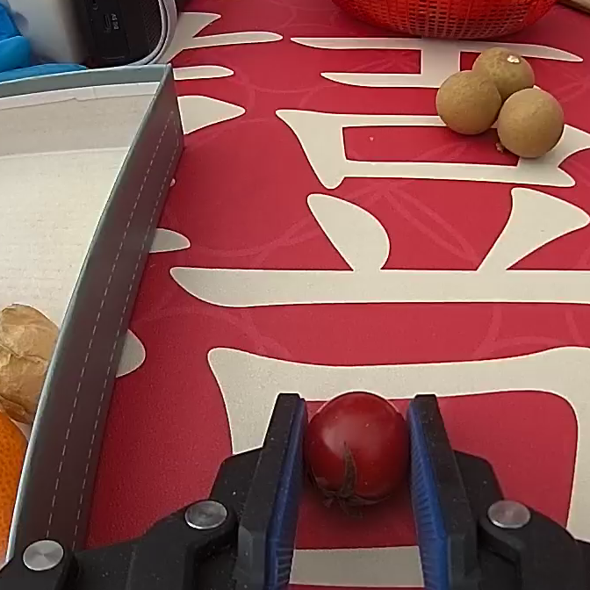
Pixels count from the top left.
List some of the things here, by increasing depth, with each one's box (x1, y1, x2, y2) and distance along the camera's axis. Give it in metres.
brown longan: [497, 87, 565, 158]; 0.178 m
brown longan: [435, 70, 502, 135]; 0.186 m
brown longan: [471, 47, 535, 101]; 0.196 m

